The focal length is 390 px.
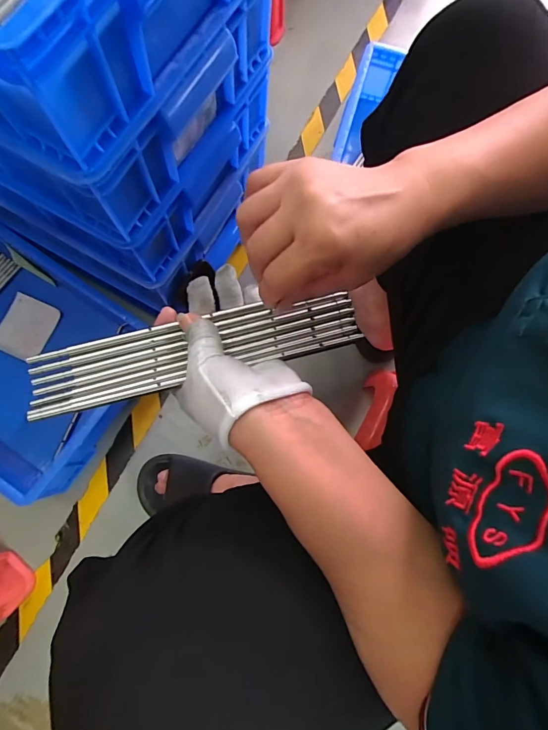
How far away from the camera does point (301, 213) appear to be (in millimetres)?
234

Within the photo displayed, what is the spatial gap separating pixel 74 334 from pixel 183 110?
464 mm

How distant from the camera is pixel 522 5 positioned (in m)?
0.32

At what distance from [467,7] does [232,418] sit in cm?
39.0

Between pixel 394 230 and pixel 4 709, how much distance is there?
32.41 inches

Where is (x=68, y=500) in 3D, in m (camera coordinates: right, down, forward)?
(-0.338, 0.223, 0.639)

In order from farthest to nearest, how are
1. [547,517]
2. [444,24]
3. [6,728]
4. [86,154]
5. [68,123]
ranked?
[6,728] → [444,24] → [86,154] → [68,123] → [547,517]

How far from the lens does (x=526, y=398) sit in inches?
6.95

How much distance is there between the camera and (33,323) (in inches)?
26.71

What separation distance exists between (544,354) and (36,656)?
77.2 centimetres

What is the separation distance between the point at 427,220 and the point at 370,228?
1.63 inches

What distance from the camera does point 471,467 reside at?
7.22 inches

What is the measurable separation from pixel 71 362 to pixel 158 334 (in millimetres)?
66

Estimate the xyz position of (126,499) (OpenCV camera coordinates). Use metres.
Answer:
(-0.241, 0.219, 0.634)

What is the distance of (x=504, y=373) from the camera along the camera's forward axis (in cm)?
19.7

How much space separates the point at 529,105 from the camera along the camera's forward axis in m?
0.28

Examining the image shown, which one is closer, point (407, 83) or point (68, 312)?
point (407, 83)

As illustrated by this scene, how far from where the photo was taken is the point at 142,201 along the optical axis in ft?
1.28

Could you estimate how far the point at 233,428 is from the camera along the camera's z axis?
0.789 feet

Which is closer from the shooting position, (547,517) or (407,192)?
(547,517)

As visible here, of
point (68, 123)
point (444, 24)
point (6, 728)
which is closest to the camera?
point (68, 123)

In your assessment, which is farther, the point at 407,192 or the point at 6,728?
the point at 6,728

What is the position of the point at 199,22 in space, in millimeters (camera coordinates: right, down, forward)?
(-64, -296, 335)
